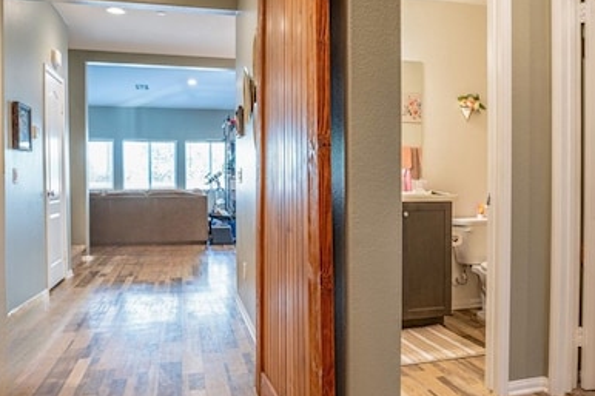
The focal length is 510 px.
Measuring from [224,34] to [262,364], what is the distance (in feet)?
15.0

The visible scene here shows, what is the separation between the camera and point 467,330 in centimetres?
347

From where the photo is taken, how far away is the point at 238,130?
420cm

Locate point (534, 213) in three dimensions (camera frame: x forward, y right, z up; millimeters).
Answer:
(2385, 1150, -76)

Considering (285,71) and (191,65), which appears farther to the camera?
(191,65)

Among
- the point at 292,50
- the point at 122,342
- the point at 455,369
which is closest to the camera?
the point at 292,50

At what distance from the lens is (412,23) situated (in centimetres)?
396

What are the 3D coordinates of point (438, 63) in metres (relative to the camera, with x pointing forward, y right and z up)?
(4.01, 1.14, 1.08)

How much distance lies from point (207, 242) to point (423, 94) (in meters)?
5.49

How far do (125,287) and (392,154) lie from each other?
4246mm

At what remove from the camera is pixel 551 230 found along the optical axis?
2.38 metres

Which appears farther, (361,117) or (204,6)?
(204,6)

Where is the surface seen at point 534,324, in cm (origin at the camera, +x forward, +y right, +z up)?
(240, 116, -62)

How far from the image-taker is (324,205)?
4.79 ft

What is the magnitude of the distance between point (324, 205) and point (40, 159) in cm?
415

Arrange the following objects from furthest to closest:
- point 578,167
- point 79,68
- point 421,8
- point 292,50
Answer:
point 79,68 > point 421,8 > point 578,167 > point 292,50

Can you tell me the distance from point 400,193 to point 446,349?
1.98 meters

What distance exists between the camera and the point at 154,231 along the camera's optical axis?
27.7 ft

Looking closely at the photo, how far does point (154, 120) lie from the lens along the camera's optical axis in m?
12.4

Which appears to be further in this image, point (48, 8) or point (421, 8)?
point (48, 8)

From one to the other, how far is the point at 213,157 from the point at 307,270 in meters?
11.6

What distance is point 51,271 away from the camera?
5050 mm

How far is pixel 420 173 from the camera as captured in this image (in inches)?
158
